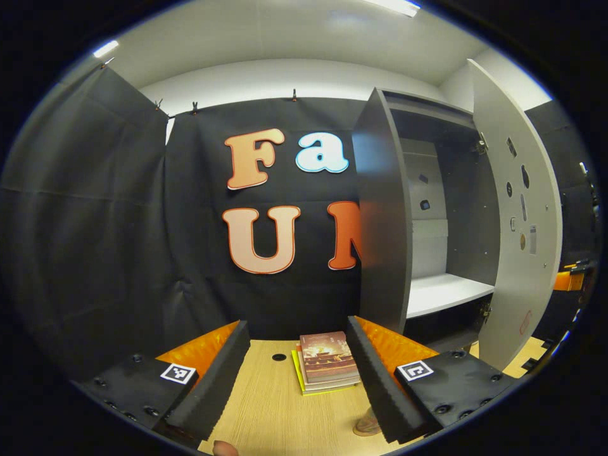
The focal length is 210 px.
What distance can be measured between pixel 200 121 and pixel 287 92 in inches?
20.37

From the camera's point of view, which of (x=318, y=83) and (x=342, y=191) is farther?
(x=318, y=83)

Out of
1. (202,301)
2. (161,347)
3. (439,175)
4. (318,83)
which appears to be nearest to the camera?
(161,347)

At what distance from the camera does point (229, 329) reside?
0.414 ft

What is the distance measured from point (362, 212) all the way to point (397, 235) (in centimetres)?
26.3

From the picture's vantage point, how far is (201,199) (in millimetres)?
827

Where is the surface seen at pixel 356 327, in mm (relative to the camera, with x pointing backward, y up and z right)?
(-127, -82, 39)

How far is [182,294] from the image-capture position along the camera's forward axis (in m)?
0.707

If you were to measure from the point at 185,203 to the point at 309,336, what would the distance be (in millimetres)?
809

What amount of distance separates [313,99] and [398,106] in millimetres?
707

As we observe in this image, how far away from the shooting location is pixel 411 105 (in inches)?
15.57

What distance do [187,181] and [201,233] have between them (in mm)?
288

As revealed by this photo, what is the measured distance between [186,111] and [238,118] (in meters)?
0.376

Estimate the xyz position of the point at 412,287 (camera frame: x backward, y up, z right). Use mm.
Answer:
(-539, -208, 339)

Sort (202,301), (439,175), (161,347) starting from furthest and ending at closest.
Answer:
(202,301) > (439,175) > (161,347)

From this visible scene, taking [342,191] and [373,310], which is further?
[342,191]

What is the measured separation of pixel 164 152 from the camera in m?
0.748

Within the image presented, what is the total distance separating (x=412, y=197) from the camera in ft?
2.201

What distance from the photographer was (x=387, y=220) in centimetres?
47.0

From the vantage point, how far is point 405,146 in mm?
688

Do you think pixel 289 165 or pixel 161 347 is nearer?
pixel 161 347

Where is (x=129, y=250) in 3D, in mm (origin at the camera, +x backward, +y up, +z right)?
(-484, -83, -578)

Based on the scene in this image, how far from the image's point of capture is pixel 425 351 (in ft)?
0.260
